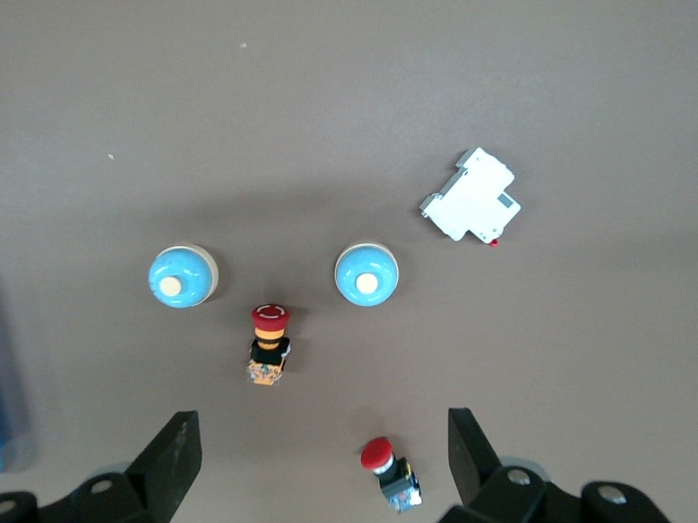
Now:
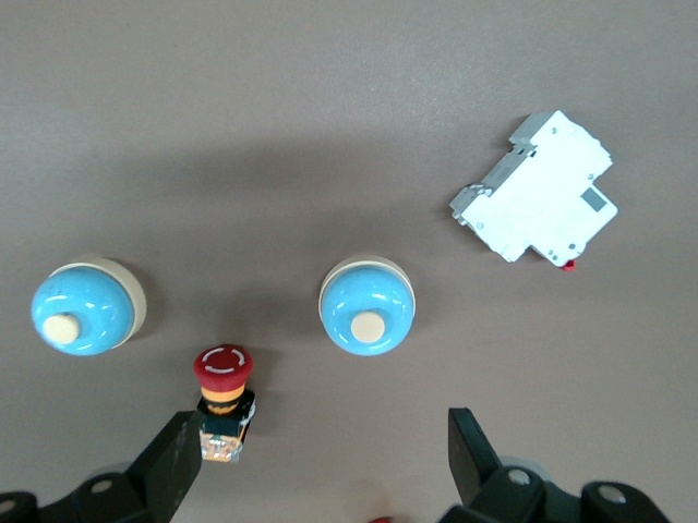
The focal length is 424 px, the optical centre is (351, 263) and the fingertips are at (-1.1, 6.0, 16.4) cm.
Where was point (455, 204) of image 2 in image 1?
[422, 206]
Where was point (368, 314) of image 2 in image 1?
[367, 275]
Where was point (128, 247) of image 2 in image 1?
[208, 237]
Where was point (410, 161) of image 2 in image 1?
[393, 179]
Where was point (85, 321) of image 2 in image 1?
[185, 282]
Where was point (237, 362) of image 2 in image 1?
[279, 313]
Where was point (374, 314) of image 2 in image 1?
[371, 275]
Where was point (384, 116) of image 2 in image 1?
[376, 151]
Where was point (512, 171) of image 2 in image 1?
[453, 184]
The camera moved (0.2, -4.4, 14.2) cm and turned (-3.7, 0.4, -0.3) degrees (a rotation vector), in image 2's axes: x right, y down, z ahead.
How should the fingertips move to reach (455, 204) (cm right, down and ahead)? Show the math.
Same point in image 1: (422, 206)
Lens distortion: small
Without the rotation = (422, 206) rotated by (3.7, -0.4, 0.3) degrees = (420, 178)
Parallax in x = 420 - 455 = -35 px
Pixels from centre = 420 - 351 = 69 px
Depth = (focal length · move right - pixels from centre · move ahead) / parallax = (424 · 0.2 - 69 · 14.2) / (-35) = (84.8 - 979.8) / (-35) = -895 / (-35) = 25.6 cm
Right of the camera = (x - centre x) · depth / focal length = (455 - 351) · 25.6 / 424 = 6.3 cm
Down from the camera = (y - centre y) · depth / focal length = (204 - 263) · 25.6 / 424 = -3.6 cm
From the fingertips = (right, down, depth) - fingertips = (6.3, -3.6, 25.6) - (-1.1, 6.0, 16.4) = (7.4, -9.6, 9.2) cm
Would the fingertips close on that exact spot? no
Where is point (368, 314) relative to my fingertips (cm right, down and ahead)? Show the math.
Same point in image 1: (367, 275)
Lens distortion: small
Without the rotation = (367, 275) rotated by (3.7, -0.4, 0.3) degrees = (364, 248)
Parallax in y = 248 - 314 = -66 px
Pixels from centre = 248 - 263 = -15 px
Depth = (focal length · move down - pixels from centre · move ahead) / parallax = (424 · (-4.4) - (-15) · 14.2) / (-66) = (-1865.6 - (-213)) / (-66) = -1652.6 / (-66) = 25.0 cm
Right of the camera = (x - centre x) · depth / focal length = (368 - 351) · 25.0 / 424 = 1.0 cm
Down from the camera = (y - centre y) · depth / focal length = (314 - 263) · 25.0 / 424 = 3.0 cm
From the fingertips = (right, down, depth) - fingertips = (1.0, 3.0, 25.0) - (-1.1, 6.0, 16.4) = (2.1, -3.0, 8.6) cm
Would the fingertips close on that exact spot? no
